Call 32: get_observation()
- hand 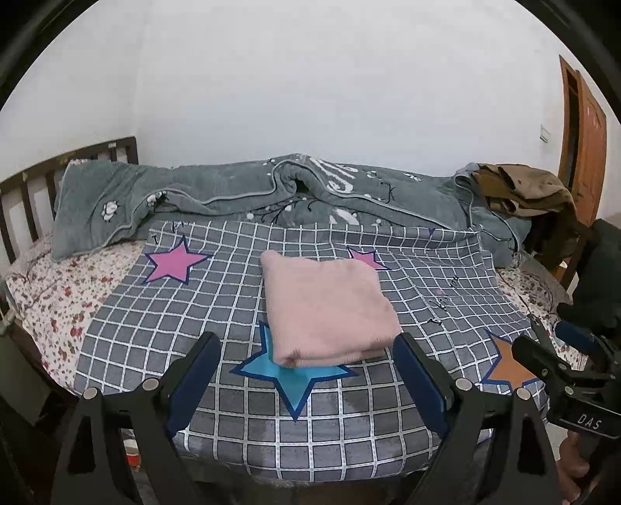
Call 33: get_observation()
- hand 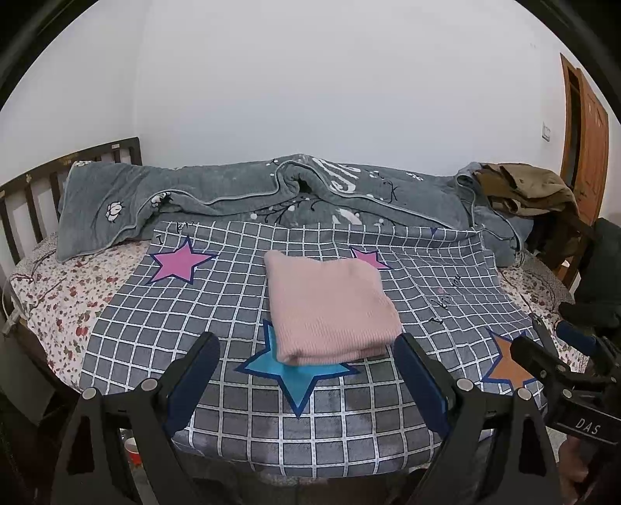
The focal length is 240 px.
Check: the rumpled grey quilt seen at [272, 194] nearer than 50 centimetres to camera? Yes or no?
no

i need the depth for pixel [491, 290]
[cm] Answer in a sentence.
The distance from the camera to pixel [491, 290] comes out to 52.6 centimetres.

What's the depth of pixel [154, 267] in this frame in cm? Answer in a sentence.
Pixel [154, 267] appears at a camera distance of 50.3 centimetres.

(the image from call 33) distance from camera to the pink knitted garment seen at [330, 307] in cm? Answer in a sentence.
The depth at the pink knitted garment seen at [330, 307] is 36.5 centimetres.

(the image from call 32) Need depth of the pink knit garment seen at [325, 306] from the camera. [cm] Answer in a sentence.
The depth of the pink knit garment seen at [325, 306] is 36.1 centimetres.

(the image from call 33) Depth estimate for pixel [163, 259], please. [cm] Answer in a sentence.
The distance between the lens and pixel [163, 259] is 52.7 centimetres.

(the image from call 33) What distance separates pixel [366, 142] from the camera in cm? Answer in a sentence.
Along the camera's viewing axis, pixel [366, 142] is 90.4 centimetres out.

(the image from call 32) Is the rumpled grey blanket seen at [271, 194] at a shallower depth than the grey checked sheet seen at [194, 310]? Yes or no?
no

